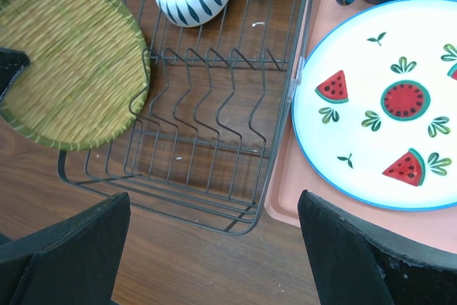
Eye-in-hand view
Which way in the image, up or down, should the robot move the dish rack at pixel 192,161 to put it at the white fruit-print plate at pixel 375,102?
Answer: up
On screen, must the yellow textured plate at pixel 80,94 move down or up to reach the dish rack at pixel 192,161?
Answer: down
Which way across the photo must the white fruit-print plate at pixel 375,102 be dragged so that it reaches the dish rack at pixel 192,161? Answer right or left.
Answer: left
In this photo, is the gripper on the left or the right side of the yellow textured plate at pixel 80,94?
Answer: right
